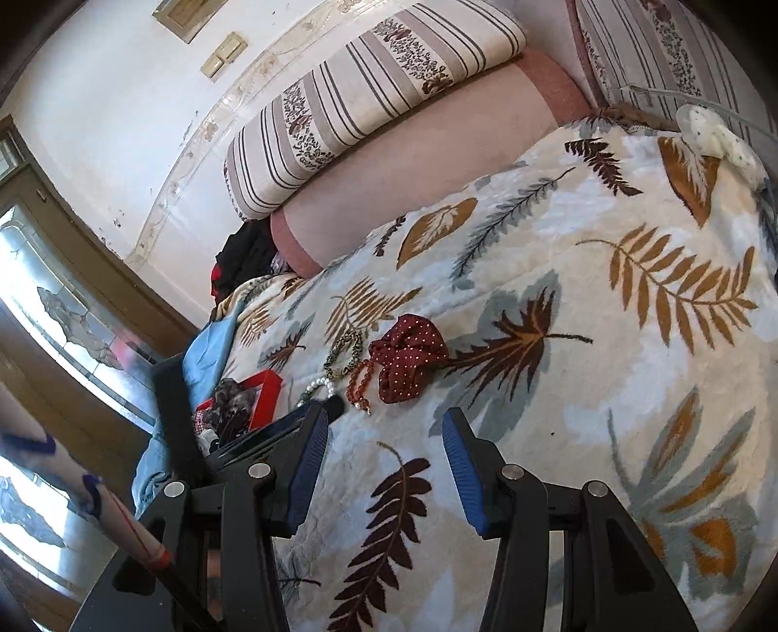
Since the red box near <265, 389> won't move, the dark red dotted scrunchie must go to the left in the image to meet it.
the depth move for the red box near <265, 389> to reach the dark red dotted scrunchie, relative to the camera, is closer
